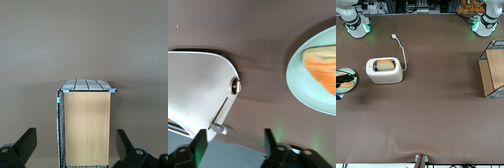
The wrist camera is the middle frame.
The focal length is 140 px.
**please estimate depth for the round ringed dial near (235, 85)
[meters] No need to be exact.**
0.29 meters

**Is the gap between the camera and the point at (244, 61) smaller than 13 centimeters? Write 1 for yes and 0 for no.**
0

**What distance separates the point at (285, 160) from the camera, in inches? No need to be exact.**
3 inches

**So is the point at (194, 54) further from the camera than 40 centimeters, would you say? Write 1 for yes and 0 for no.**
0

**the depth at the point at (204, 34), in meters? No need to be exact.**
0.27 meters

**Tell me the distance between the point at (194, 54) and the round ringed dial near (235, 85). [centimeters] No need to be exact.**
12 centimeters

